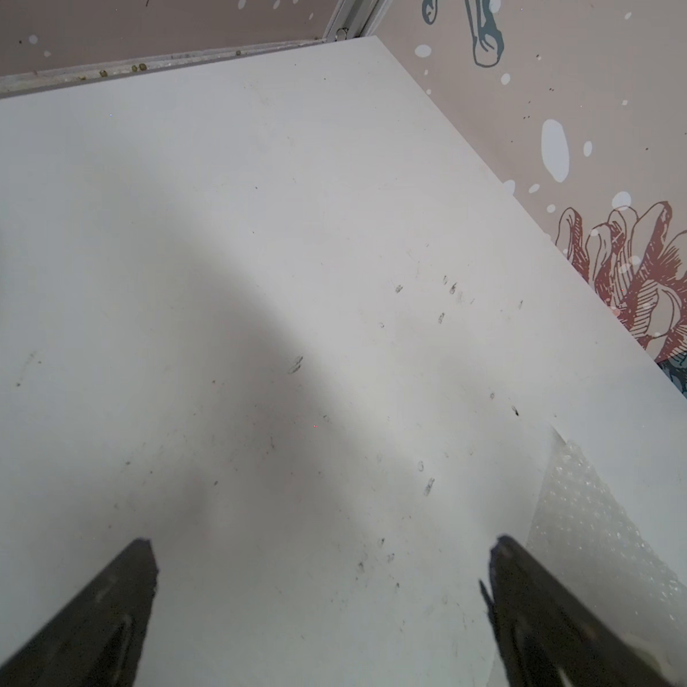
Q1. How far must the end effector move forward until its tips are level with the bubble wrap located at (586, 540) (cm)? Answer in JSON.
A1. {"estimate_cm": 11.3}

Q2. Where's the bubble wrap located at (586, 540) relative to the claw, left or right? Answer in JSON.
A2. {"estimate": "right"}

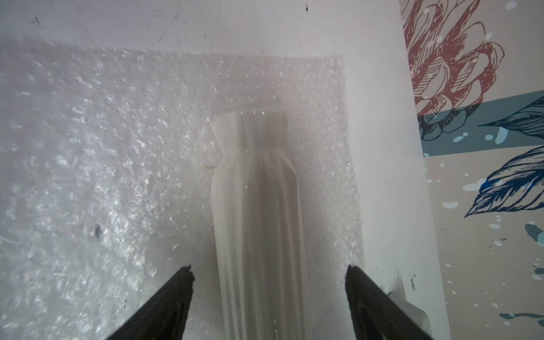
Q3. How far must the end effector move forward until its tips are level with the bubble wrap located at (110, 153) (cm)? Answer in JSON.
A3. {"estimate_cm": 4.0}

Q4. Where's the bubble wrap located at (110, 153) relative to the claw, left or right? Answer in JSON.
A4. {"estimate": "left"}

